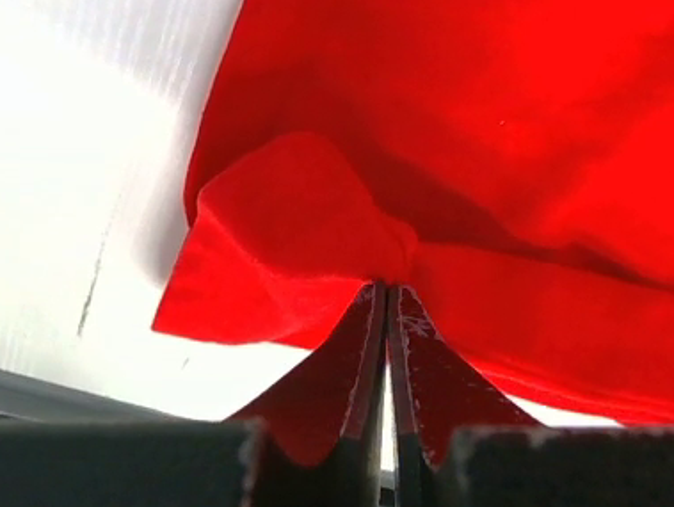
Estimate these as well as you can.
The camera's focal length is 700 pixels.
Depth order question: does point (157, 356) come after point (628, 418) going away from the camera? (yes/no) Answer: yes
How far away does point (557, 136) sit from the point where this was shot? Answer: That's 17.2 cm.
how far apart point (157, 356) and point (657, 285) Answer: roughly 18.4 cm
Looking at this photo, what's the depth of point (9, 111)? Answer: Point (9, 111) sits about 18.9 cm away.
